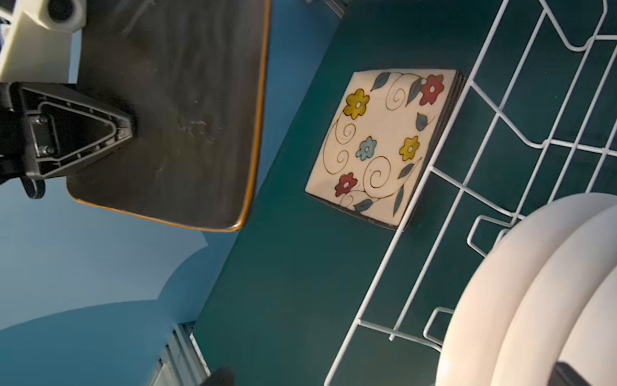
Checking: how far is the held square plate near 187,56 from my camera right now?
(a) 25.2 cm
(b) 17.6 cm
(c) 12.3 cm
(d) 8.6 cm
(a) 25.2 cm
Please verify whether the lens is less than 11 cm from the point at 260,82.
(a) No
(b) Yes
(a) No
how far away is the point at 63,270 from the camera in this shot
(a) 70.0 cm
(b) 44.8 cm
(a) 70.0 cm
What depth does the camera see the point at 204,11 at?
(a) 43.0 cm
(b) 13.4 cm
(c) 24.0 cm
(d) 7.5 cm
(c) 24.0 cm
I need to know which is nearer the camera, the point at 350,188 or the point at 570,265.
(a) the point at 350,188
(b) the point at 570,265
(b) the point at 570,265
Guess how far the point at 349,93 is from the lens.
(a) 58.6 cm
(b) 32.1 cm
(a) 58.6 cm
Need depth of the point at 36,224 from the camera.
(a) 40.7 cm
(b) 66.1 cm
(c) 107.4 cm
(b) 66.1 cm
